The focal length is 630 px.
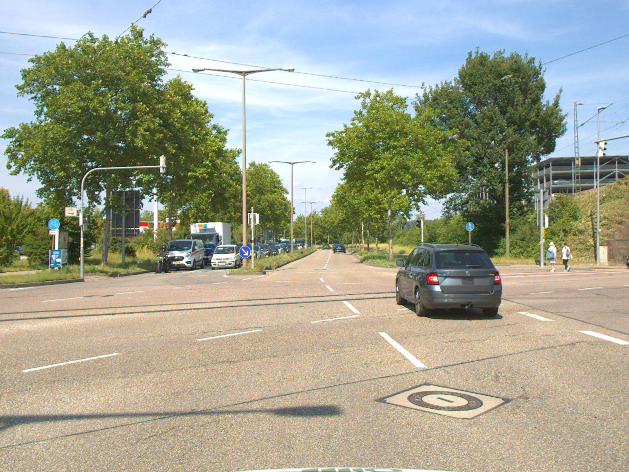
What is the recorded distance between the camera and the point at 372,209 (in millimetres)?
65513

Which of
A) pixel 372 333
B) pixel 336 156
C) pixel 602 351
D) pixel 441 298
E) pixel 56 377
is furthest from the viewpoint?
pixel 336 156

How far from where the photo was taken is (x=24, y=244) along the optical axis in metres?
42.6

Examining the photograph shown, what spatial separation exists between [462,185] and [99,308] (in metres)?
41.9

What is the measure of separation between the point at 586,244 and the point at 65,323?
41583 mm

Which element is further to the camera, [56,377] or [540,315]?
[540,315]

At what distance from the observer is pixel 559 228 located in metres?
47.5

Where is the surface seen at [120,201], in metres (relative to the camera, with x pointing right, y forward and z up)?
(-11.45, 37.52, 1.95)

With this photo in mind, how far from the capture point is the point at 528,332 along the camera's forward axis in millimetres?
10782

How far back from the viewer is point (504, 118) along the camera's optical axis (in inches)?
2056

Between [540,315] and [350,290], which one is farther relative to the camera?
[350,290]

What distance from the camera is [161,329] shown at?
36.2ft

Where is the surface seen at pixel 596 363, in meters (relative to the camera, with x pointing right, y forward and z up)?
(3.55, 7.97, -1.52)

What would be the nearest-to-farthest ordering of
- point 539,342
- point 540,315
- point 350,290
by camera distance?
point 539,342, point 540,315, point 350,290

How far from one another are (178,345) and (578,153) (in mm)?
59009

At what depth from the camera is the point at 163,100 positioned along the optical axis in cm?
3751

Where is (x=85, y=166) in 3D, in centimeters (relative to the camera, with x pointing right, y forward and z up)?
(-1342, 3730, 388)

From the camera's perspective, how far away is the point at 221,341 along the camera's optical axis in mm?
9628

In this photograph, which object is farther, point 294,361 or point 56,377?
point 294,361

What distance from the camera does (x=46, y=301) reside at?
1745 cm

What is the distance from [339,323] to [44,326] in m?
5.44

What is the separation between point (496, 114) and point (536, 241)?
35.8 feet

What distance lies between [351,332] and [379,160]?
36262 millimetres
